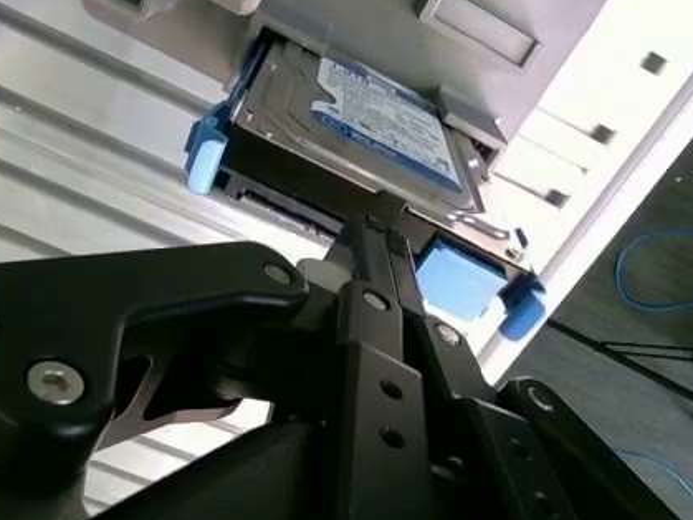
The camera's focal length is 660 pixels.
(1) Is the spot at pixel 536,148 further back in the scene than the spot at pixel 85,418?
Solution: yes
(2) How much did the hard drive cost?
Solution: I can't tell the hard drive's price from a photo.
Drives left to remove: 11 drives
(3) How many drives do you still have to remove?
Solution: I still have 11 drives to remove.
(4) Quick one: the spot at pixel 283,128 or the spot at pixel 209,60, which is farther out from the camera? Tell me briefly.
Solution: It's the spot at pixel 209,60.
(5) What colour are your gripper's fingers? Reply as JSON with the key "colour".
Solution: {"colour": "black"}
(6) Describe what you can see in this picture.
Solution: A black gripper is reaching toward a hard drive with a white and blue label, held in a dark holder with blue parts, next to a ribbed metallic surface.
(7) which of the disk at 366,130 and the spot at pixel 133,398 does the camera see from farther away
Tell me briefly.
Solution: That's the disk at 366,130.
